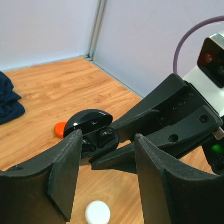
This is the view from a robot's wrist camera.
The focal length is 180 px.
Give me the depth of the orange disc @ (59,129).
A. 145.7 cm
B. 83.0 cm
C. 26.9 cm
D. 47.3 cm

D.

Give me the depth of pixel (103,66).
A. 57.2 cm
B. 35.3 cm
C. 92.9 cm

C.

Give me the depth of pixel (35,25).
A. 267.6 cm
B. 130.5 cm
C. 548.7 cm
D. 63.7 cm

D.

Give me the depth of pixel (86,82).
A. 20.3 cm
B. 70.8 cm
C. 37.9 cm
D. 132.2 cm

B.

